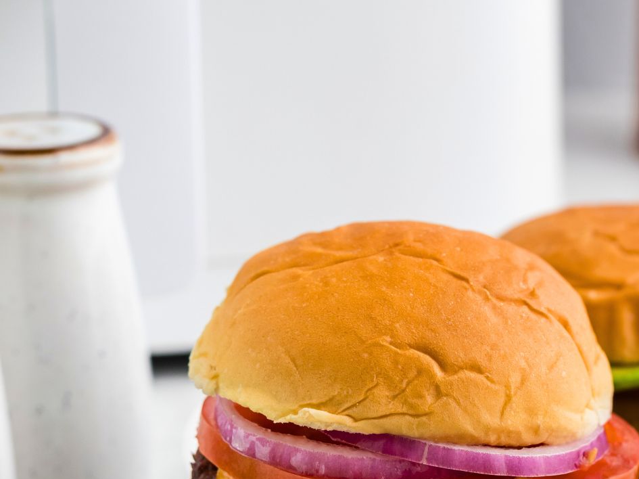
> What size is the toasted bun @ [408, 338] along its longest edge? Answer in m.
Approx. 0.090 meters
